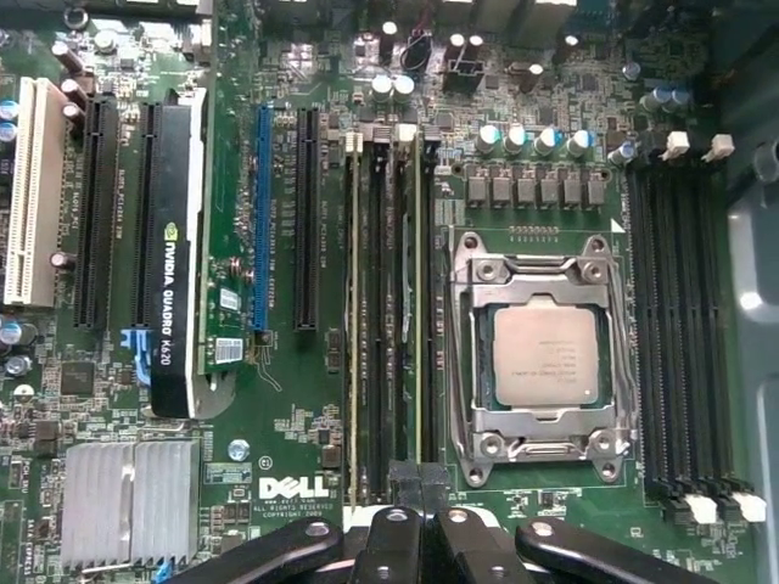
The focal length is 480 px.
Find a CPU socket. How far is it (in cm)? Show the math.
Pixel: (548, 353)
Edges: (537, 256), (543, 462)
Apparent span = √((543 − 537)² + (462 − 256)²) = 206 px
Actual span ≈ 8.4 cm
Depth = focal length × actual span / apparent span = 480 × 8.4 / 206 = 19.6 cm
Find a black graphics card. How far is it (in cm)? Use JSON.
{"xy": [172, 243], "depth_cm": 12.4}
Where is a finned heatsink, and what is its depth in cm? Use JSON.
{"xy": [128, 499], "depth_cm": 17.1}
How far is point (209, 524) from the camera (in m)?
0.182
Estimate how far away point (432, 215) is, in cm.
19.9
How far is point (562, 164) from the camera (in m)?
0.210
